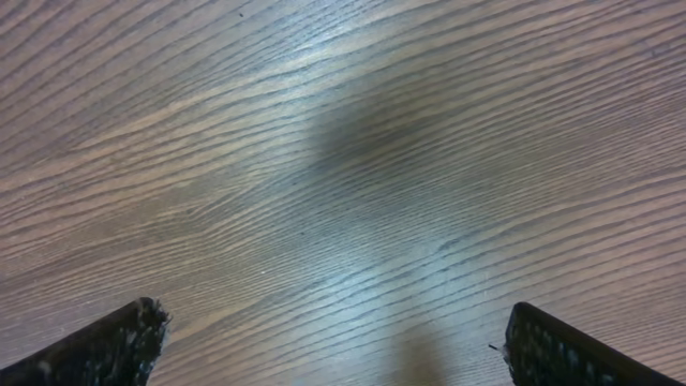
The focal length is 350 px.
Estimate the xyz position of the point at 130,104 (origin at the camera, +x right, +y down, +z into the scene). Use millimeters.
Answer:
(-146, -60, 240)

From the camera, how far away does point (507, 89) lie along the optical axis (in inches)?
8.88

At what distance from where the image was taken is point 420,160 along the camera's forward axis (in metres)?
0.244

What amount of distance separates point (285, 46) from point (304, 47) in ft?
0.041

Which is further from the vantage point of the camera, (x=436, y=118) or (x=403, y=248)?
(x=403, y=248)

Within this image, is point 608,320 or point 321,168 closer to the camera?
point 321,168

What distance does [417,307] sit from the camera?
284 millimetres

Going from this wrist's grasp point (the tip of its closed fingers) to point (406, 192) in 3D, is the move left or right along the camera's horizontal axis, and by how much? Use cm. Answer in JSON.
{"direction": "right", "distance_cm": 4.9}

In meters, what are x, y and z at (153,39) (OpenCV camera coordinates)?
(-0.121, -0.099, 0.225)

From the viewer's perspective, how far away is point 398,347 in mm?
299

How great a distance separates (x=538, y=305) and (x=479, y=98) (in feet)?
0.576

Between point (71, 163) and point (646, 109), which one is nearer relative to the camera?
point (646, 109)

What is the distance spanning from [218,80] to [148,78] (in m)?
0.048

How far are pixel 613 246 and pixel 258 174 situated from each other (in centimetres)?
27.0

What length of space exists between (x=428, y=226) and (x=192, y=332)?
0.223 meters

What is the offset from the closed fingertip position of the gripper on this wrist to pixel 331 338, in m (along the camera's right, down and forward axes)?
(-0.007, 0.091, 0.204)

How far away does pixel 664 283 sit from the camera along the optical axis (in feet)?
0.879

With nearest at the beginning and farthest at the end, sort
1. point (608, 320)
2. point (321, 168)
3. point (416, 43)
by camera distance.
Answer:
point (416, 43) → point (321, 168) → point (608, 320)

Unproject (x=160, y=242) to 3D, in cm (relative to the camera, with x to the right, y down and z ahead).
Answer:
(-14.3, 4.1, 27.5)

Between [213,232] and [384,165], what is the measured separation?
140mm

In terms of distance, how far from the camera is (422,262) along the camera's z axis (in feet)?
0.887

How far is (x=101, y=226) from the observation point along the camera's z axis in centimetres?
27.2

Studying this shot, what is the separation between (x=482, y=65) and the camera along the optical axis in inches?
8.72

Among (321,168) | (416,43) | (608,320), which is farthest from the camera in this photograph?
(608,320)

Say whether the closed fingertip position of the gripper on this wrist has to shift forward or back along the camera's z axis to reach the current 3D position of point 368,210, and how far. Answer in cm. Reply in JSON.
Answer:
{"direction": "forward", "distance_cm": 16.3}

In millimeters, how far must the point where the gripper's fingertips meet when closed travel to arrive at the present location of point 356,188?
163

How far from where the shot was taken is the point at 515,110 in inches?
9.04
